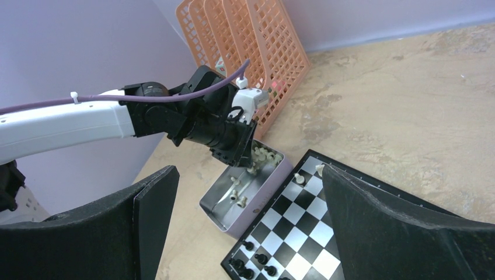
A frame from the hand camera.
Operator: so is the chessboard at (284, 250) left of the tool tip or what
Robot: No.
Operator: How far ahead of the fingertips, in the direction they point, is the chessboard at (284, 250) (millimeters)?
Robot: 44mm.
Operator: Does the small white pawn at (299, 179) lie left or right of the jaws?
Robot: Right.
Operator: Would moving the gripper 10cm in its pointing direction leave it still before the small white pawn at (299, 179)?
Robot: Yes.
